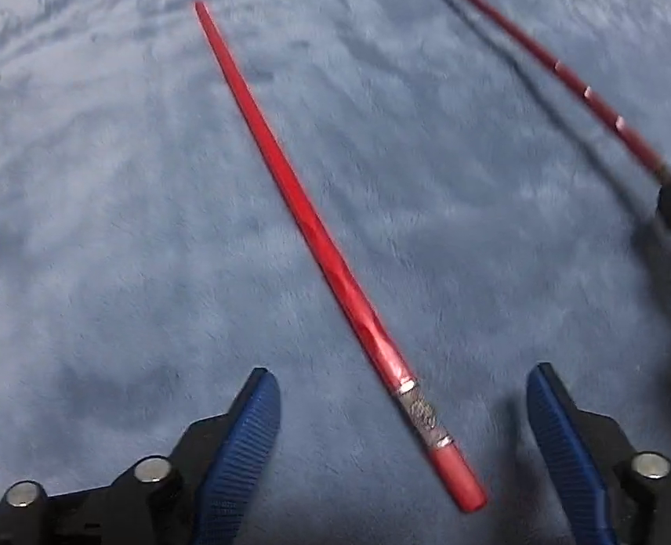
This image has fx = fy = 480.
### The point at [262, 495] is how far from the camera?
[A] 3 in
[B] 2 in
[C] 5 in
C

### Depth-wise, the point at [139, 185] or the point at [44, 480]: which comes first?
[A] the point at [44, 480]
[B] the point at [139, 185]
A

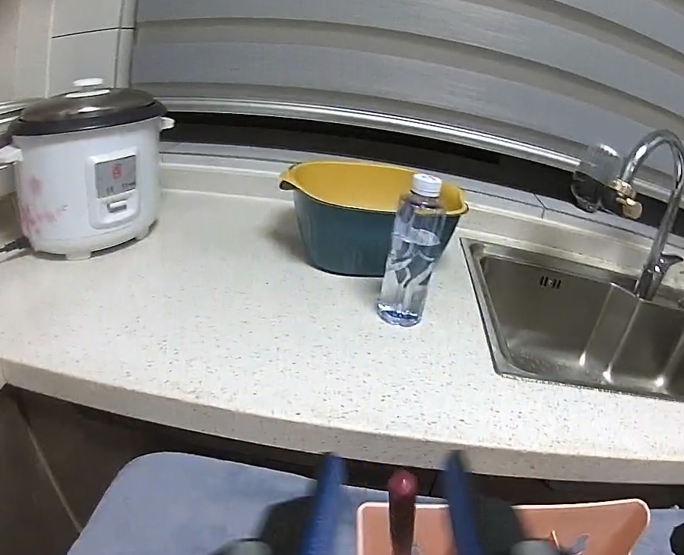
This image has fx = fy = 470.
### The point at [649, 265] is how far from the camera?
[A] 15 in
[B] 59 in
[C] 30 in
C

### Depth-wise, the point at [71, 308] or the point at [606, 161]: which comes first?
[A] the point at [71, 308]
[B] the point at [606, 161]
A

